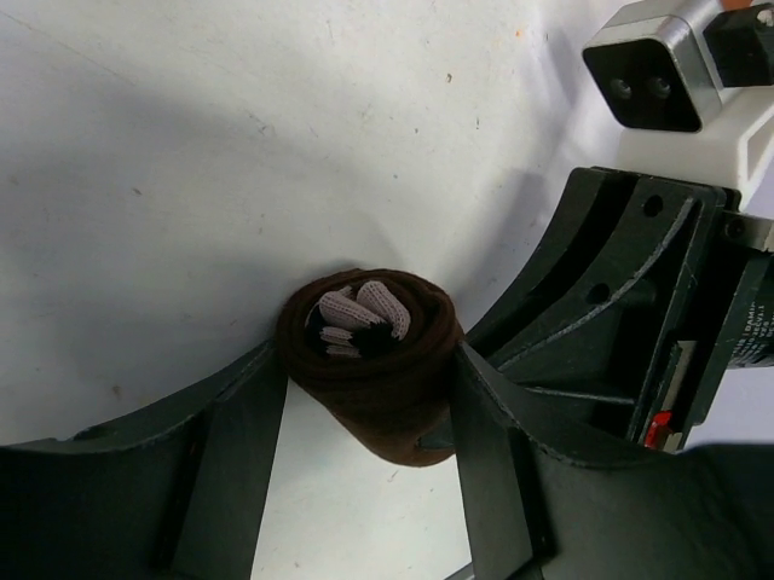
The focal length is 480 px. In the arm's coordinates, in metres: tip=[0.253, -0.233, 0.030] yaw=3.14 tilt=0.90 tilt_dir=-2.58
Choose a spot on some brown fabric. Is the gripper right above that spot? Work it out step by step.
Brown fabric: at (388, 398)
Spot straight below the gripper: (321, 324)
Gap right in the picture: about -0.007 m, after correcting for the viewing angle (in raw pixels, the point is right of the landing spot)
Gap up in the picture: about -0.006 m
Picture right, in the arm's axes = (cos(yaw), sin(yaw)) = (cos(3.14), sin(3.14)) = (-1.000, 0.002)
Picture up, in the arm's axes = (-sin(yaw), cos(yaw)) = (-0.002, -1.000)
Move = gap right * picture right + gap up * picture up = -0.007 * (-1.000, 0.002) + (-0.006) * (-0.002, -1.000) = (0.007, 0.006) m
Goal = tip + move = (0.253, -0.233) + (0.007, 0.006) = (0.260, -0.227) m
Distance to move = sqrt(0.007^2 + 0.006^2) = 0.009 m
Lined up (within 0.02 m)? 0.009 < 0.02, so yes
